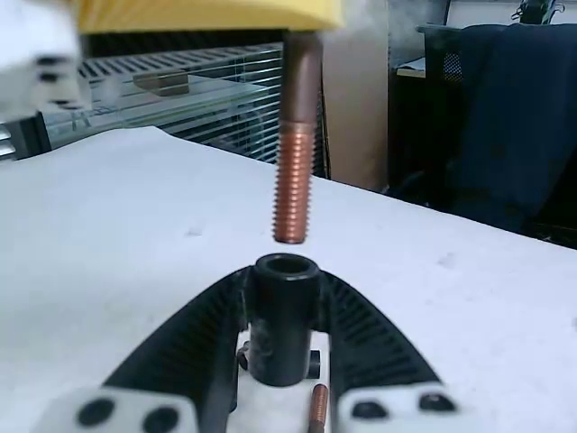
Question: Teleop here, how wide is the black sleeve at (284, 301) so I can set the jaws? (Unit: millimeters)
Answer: 21 mm

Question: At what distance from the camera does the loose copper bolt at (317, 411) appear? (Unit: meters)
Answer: 0.217 m

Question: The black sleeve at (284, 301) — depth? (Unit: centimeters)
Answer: 12.0 cm

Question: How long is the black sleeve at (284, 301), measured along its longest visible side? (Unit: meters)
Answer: 0.042 m

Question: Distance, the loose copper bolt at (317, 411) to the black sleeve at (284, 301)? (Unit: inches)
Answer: 5.0 in

